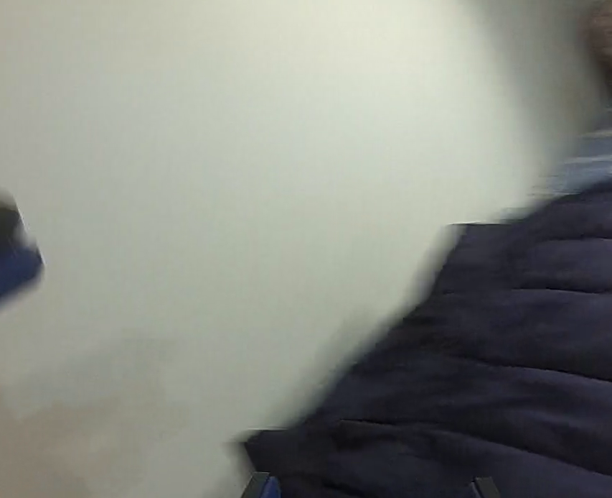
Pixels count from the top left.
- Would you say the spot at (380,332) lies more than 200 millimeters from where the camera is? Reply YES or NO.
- YES
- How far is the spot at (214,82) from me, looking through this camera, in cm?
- Roughly 30 centimeters.
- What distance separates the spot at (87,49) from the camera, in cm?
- The depth is 25 centimeters.
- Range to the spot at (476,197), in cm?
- Roughly 47 centimeters from the viewpoint.
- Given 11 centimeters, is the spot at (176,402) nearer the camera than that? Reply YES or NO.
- NO
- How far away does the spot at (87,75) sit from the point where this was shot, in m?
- Roughly 0.25 meters from the viewpoint.
